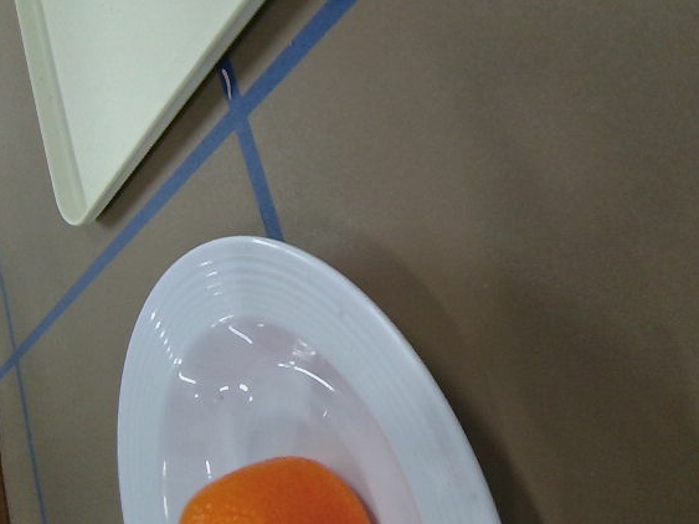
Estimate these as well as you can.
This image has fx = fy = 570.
In the real scene, the surface at (499,424) and the surface at (486,508) are separated by 3.8 cm, point to point.
The picture puts the surface at (666,15) at a depth of 13.5 cm.
The depth of the surface at (632,97) is 14.2 cm.
Measured from the camera, the surface at (270,412) is 23.8 cm away.
Between the surface at (486,508) and the surface at (436,112), the one that comes first in depth is the surface at (486,508).
The surface at (499,424) appears at a camera distance of 17.3 cm.
